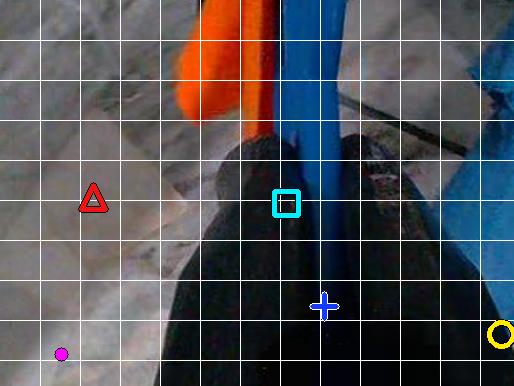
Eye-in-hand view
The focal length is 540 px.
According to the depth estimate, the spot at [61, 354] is 32.2 inches from the camera.
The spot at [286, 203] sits 2.8 inches from the camera.
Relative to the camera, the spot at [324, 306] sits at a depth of 2.8 inches.
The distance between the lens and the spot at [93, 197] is 38.6 inches.
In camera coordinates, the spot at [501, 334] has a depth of 2.4 inches.
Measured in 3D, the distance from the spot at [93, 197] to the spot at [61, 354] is 11.0 inches.
